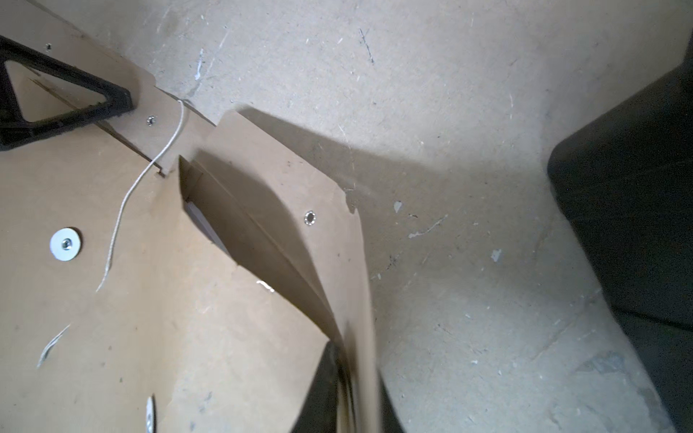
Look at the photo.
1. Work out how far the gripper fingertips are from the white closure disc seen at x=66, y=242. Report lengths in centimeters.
About 24.1 centimetres.
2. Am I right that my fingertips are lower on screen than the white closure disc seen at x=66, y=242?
Yes.
